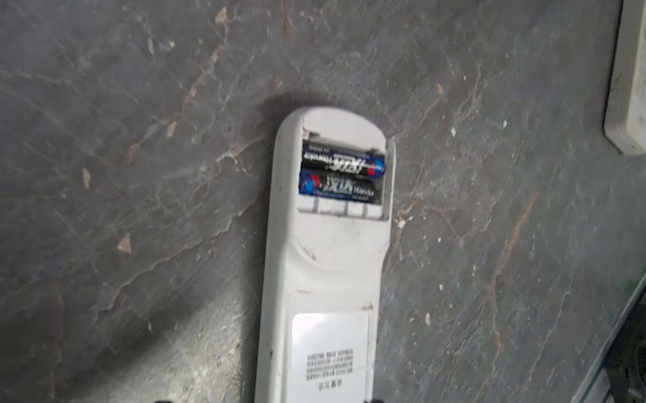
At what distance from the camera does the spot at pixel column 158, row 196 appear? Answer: 121 mm.
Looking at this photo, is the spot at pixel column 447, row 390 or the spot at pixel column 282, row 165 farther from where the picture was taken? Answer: The spot at pixel column 447, row 390.
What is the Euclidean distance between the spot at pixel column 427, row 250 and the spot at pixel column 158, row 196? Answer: 148 mm.
